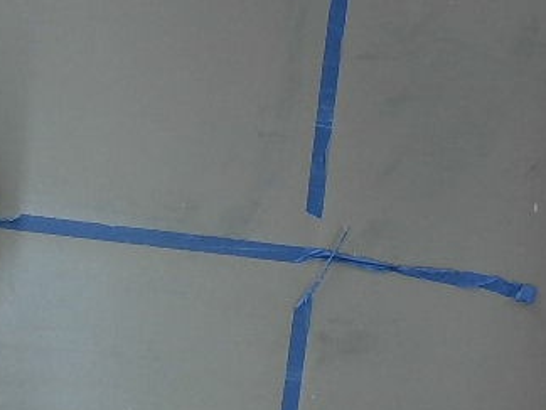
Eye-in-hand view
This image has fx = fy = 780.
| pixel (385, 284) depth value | 46 cm |
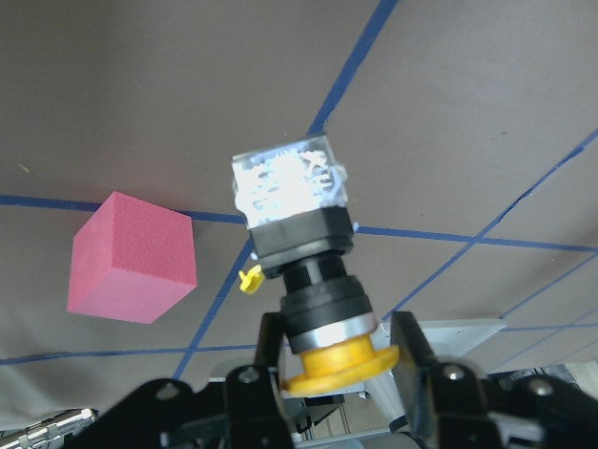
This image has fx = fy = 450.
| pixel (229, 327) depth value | 50 cm |
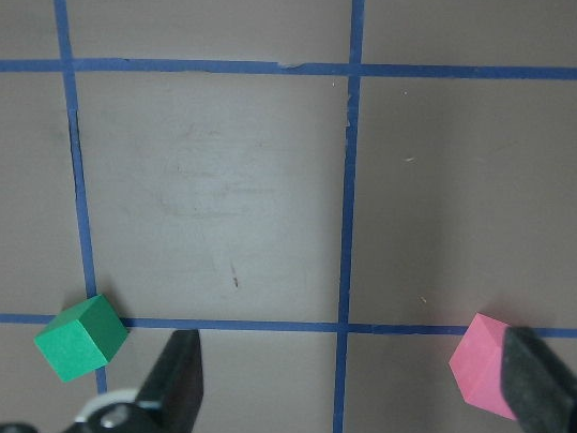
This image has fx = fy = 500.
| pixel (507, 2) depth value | 39 cm |
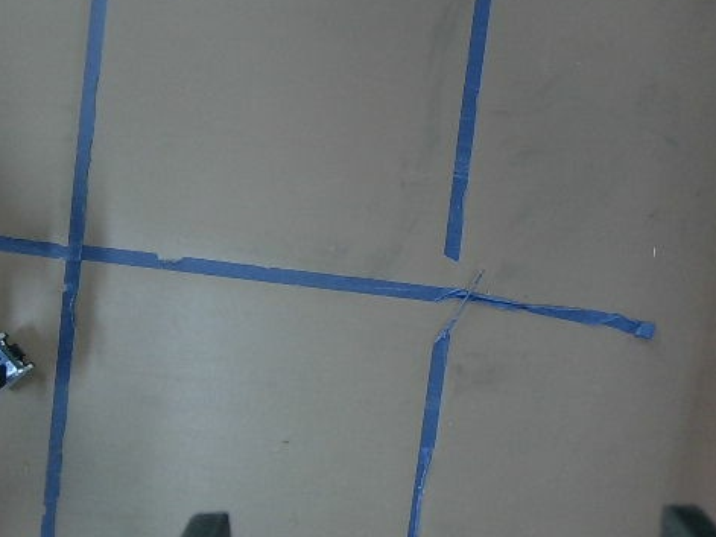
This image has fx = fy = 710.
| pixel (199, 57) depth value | 45 cm |
